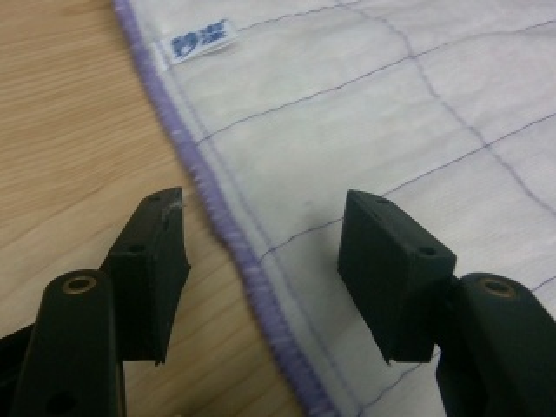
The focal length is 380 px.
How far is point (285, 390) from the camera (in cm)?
9.3
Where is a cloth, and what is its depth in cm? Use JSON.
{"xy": [417, 101], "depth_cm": 14.3}
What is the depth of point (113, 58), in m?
0.149
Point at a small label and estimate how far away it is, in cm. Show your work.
Location: (214, 35)
Opposite edges: (165, 52), (235, 30)
Size in the image = sqrt((235 - 165)^2 + (52 - 30)^2) = 73 px
Actual size: about 3.2 cm
Depth = focal length * actual size / size in the image = 380 * 3.2 / 73 = 16.7 cm
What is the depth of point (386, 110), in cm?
14.0
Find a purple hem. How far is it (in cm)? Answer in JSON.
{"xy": [301, 377], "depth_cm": 9.5}
